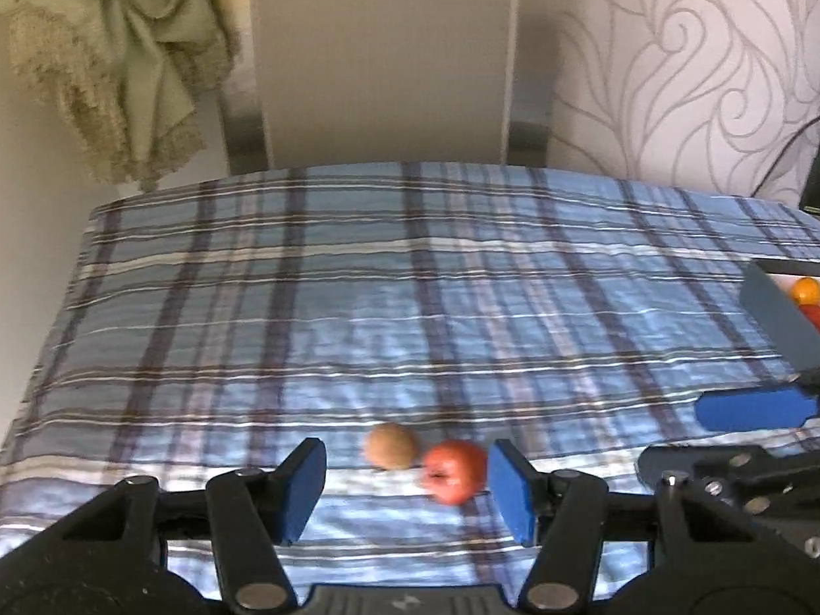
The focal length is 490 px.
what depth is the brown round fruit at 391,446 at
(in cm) Looks like 23.2cm.
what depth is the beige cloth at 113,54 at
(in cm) Looks like 31.8cm.
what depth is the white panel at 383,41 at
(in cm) Looks like 47.0cm.
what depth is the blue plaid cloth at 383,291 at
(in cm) Looks like 35.4cm.
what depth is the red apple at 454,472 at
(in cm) Looks like 21.5cm.
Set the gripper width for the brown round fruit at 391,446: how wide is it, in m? 0.027m
